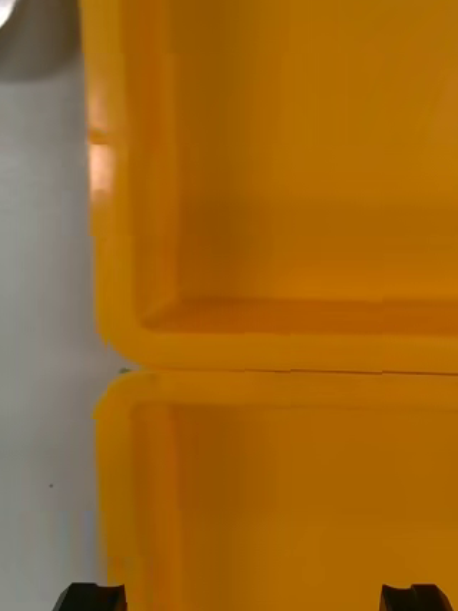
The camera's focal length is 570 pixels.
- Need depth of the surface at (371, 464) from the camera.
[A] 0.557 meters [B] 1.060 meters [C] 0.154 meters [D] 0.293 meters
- [D] 0.293 meters
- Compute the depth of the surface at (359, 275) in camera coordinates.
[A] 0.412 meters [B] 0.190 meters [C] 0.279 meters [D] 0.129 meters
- [C] 0.279 meters
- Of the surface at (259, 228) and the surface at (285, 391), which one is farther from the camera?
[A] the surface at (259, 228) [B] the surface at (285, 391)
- [A] the surface at (259, 228)
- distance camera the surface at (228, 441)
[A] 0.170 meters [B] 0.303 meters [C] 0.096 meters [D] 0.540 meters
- [B] 0.303 meters
